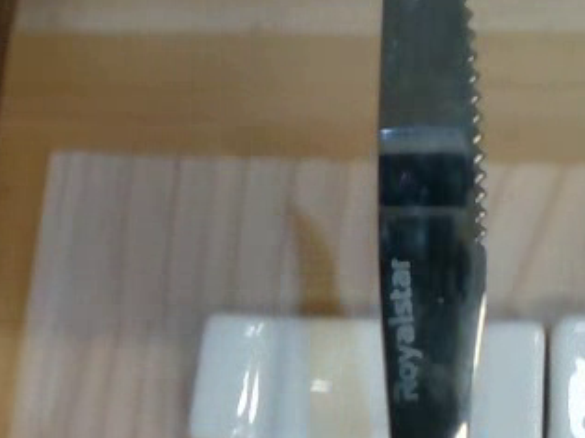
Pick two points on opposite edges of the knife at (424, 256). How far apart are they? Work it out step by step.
Actual size ~ 1.5 cm
Endpoints: (379, 256), (483, 256)
Size in the image = 483 - 379 = 104 px
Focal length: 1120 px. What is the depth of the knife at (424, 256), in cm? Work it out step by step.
Distance = focal length * actual size / size in the image = 1120 * 1.5 / 104 = 16.2 cm
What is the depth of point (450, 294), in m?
0.168
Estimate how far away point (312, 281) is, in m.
0.386
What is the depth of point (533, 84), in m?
0.331
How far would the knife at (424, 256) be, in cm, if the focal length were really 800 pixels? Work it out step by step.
Distance = focal length * actual size / size in the image = 800 * 1.5 / 104 = 11.5 cm
